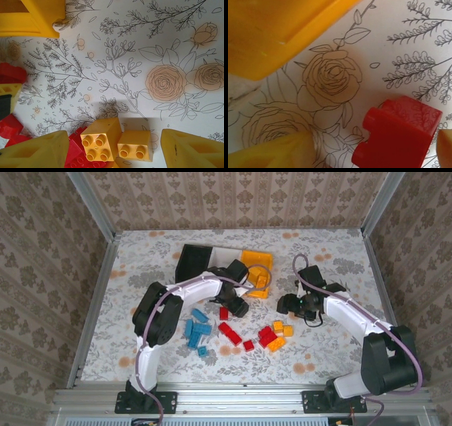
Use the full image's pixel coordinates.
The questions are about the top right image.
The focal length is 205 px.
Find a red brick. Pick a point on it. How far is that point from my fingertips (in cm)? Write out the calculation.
Where the fingertips would meet: at (375, 139), depth: about 9.4 cm
Red brick: at (398, 140), depth: about 6.9 cm
Forward = object depth - fingertip depth = 6.9 - 9.4 = -2.5 cm
Right of the fingertips: about 0.7 cm
Down from the fingertips: about -0.8 cm
Distance = sqrt(forward^2 + right^2 + down^2) = sqrt((-2.5)^2 + 0.7^2 + (-0.8)^2) = 2.7 cm
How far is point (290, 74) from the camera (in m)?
0.093
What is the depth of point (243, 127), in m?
0.097
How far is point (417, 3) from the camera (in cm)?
9.0
